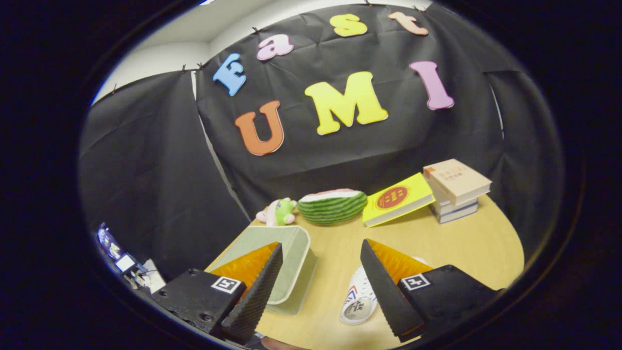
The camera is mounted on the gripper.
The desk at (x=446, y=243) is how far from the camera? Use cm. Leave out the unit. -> 32.1
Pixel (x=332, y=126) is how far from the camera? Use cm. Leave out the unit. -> 78.4
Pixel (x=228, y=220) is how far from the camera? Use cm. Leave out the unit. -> 106.2
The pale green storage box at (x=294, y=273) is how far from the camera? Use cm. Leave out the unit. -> 31.2
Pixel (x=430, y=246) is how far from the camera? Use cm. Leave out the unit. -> 34.8
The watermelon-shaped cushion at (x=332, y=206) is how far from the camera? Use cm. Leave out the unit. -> 60.4
